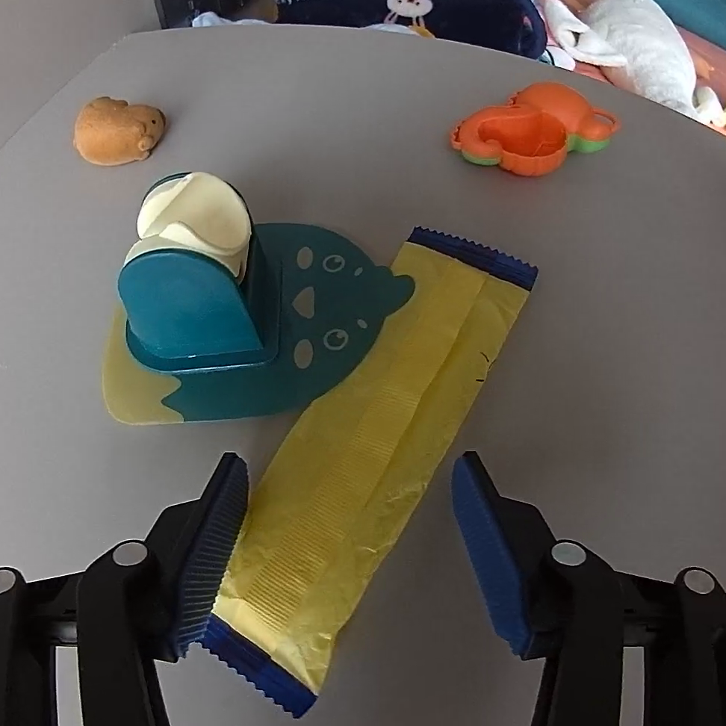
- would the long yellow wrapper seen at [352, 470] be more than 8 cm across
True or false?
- False
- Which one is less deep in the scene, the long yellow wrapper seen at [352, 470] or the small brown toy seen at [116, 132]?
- The long yellow wrapper is the nearer one.
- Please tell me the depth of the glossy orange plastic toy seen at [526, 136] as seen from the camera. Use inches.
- Estimated at 6.7 in.
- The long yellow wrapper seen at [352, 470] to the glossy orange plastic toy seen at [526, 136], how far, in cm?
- Close to 15.6 cm.
